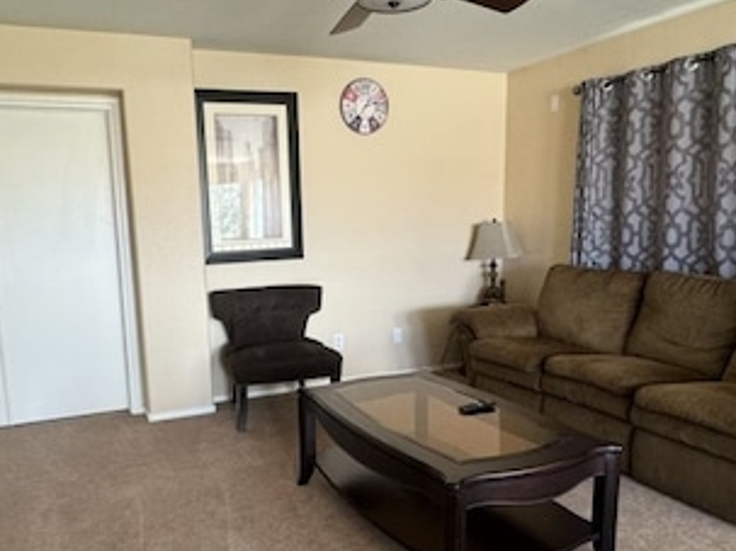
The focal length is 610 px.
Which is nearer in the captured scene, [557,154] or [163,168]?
[163,168]

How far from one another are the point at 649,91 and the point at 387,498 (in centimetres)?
296

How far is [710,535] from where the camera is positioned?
8.31 feet

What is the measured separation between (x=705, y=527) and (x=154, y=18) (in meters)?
3.62

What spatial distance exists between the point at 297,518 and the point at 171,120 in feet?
8.24

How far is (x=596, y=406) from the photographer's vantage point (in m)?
3.21

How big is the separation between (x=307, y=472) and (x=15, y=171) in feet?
8.42

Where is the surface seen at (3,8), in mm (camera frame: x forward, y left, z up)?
(3049, 1868, 1343)

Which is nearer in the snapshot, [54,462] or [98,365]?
[54,462]

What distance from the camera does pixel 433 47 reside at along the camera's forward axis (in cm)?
429

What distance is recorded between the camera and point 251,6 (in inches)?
129

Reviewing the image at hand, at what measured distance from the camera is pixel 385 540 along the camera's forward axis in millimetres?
2426

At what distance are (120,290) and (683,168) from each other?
355cm

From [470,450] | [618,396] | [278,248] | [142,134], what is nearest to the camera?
[470,450]

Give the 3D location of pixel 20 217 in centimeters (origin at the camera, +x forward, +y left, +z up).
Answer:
(365, 219, 35)

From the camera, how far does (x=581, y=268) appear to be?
13.8ft

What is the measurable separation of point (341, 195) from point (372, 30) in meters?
1.20

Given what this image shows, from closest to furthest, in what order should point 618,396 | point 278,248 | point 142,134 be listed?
point 618,396 → point 142,134 → point 278,248

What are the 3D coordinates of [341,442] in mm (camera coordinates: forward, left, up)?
(2485, 126, -705)

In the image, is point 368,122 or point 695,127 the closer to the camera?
point 695,127

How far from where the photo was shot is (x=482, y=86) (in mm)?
5122

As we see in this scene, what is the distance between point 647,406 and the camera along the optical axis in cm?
289

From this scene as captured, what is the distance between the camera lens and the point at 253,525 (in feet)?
8.27
